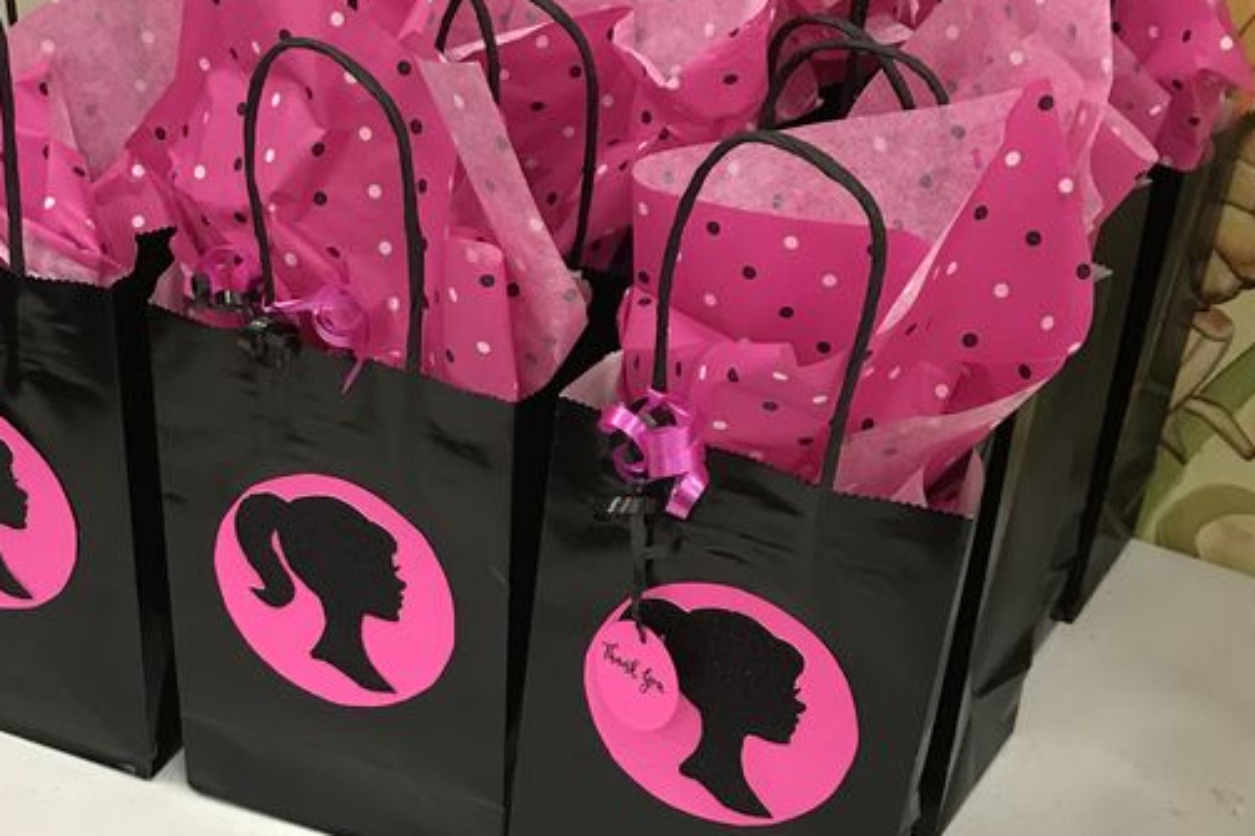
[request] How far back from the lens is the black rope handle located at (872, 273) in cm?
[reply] approx. 72.2 cm
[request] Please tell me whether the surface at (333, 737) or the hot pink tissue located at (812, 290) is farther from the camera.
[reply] the surface at (333, 737)
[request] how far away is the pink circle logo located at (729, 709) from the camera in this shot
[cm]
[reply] approx. 79.6 cm
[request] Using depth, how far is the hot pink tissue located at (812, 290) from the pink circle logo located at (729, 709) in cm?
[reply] approx. 13.1 cm
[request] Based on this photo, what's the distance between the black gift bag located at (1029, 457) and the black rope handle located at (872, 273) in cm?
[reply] approx. 16.1 cm
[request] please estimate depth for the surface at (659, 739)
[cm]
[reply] approx. 81.5 cm
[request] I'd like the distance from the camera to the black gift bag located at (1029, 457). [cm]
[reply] approx. 86.2 cm
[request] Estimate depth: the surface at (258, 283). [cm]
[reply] approx. 82.2 cm
